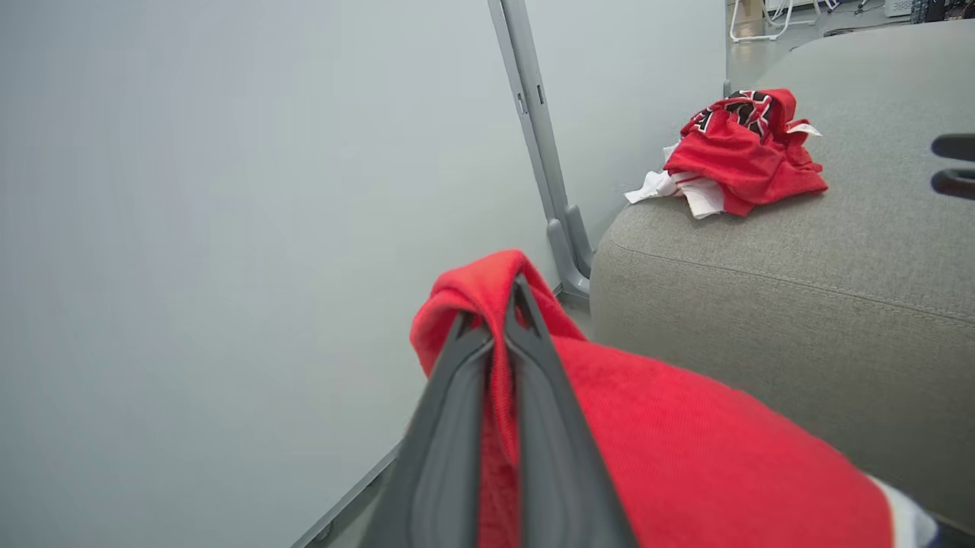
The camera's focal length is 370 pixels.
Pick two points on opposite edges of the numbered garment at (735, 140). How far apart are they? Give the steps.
Actual size ≈ 12.9 cm
Edge pixels: (723, 99), (756, 207)
Apparent size = √((756 - 723)² + (207 - 99)²) = 113 px
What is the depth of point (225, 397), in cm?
45.0
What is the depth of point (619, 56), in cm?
84.9
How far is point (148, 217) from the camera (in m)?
0.368
